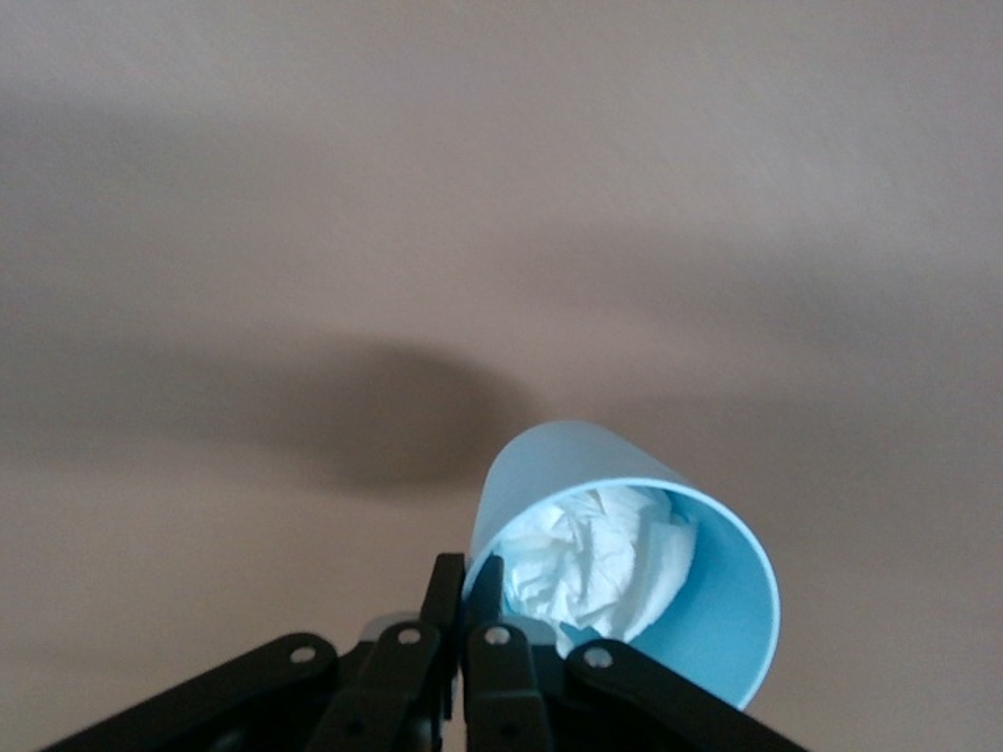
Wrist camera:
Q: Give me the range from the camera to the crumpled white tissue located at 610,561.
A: 174 millimetres.
